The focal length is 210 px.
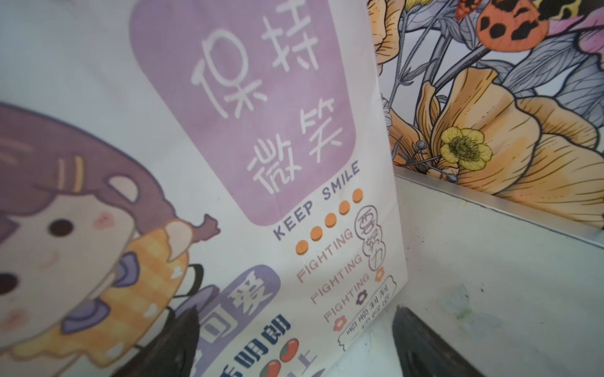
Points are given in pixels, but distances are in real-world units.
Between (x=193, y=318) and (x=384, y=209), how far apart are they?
0.430 feet

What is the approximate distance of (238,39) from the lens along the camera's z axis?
0.248ft

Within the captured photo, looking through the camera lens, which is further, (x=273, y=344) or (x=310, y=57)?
(x=273, y=344)

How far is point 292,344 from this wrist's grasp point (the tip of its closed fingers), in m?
0.06

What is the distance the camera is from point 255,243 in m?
0.10

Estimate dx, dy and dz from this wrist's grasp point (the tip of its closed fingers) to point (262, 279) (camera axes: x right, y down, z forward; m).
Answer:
(-0.017, -0.010, 0.019)

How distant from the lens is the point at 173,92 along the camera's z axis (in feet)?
0.23

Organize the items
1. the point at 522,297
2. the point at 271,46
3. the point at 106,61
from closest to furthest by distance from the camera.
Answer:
the point at 106,61
the point at 271,46
the point at 522,297

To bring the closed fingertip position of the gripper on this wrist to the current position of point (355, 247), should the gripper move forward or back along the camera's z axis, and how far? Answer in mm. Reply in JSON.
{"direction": "forward", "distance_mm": 55}

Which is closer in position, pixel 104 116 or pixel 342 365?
pixel 104 116

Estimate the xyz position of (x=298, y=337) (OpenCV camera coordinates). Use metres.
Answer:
(0.001, 0.088, 0.144)

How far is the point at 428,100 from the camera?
279 millimetres

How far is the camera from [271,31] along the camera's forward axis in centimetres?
8.1

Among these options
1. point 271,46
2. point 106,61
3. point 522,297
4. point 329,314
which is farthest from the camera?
point 522,297

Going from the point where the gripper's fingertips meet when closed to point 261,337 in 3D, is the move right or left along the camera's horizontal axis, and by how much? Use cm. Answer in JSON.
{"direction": "left", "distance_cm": 1.9}

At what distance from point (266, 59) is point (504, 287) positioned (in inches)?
10.76

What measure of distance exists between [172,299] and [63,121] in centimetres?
6.9

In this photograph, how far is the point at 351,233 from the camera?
142 mm

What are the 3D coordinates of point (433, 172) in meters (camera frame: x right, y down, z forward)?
(0.219, -0.040, 0.336)

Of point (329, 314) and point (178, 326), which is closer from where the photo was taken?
point (178, 326)

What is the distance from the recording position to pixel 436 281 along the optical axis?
0.22 m

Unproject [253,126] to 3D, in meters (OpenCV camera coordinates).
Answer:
(-0.018, -0.028, 0.087)

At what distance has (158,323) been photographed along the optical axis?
89mm

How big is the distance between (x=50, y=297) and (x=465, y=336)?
27.0cm

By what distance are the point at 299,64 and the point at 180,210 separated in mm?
74

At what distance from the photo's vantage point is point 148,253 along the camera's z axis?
3.12 inches
